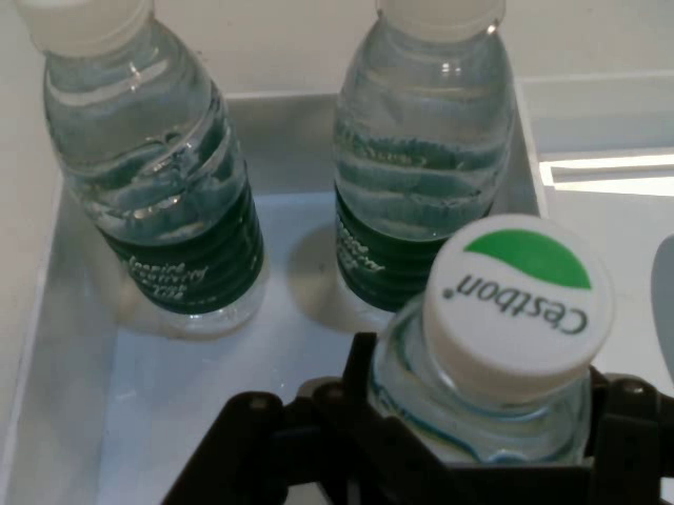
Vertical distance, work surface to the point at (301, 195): 0 cm
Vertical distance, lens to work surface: 29 cm
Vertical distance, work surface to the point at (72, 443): 4 cm
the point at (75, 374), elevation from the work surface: 4 cm
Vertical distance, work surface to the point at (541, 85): 8 cm
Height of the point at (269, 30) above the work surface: 0 cm
